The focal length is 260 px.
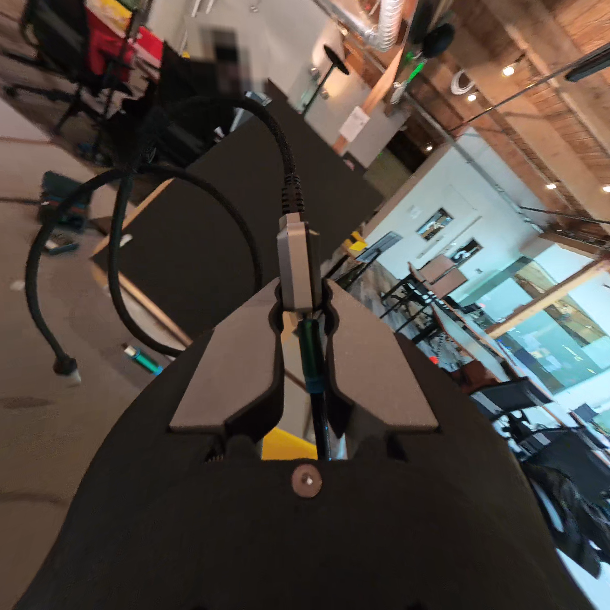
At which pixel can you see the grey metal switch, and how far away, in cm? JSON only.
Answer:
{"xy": [295, 264], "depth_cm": 10.5}

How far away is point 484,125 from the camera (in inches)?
194.32

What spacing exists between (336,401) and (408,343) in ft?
0.116

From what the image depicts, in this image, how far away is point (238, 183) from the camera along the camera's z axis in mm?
459

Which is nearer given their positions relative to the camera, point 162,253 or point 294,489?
point 294,489

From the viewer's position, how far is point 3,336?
0.365 meters

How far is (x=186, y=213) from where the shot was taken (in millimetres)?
444

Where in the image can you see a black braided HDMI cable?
(284, 148)

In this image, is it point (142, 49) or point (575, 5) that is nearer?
point (142, 49)

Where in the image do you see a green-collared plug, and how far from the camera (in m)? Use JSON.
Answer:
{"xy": [308, 349], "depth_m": 0.112}

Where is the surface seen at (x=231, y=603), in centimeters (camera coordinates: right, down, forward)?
(-1.1, 4.3, 3.7)

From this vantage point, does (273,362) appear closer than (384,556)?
No

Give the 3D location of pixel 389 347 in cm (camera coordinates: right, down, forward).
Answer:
(2.9, 1.4, 8.8)

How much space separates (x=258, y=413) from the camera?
0.068 metres

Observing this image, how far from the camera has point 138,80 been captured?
246.1cm

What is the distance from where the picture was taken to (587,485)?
4.900ft

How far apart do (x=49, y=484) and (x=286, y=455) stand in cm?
31.7

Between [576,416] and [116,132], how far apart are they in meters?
7.777

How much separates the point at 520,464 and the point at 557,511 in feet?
0.764

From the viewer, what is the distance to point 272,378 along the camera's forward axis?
0.076 meters
